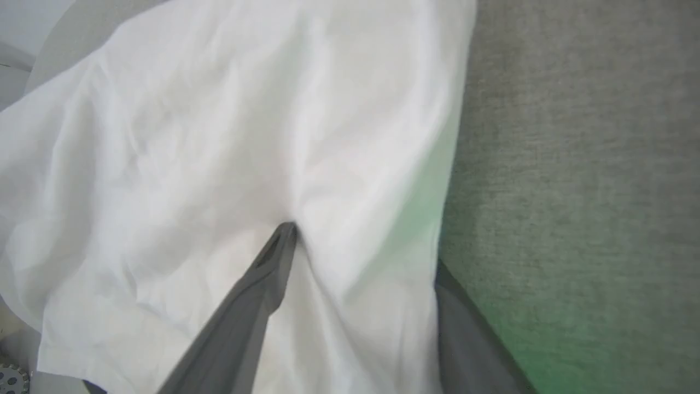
**Check whether the distance from the camera to point (639, 361) exceeds 6 inches. Reply YES or NO.**
NO

**Point (553, 171) — depth, in inches?**
The depth is 2.8 inches.

**what depth is point (638, 362) at
Answer in inches.**
It's about 2.4 inches away.

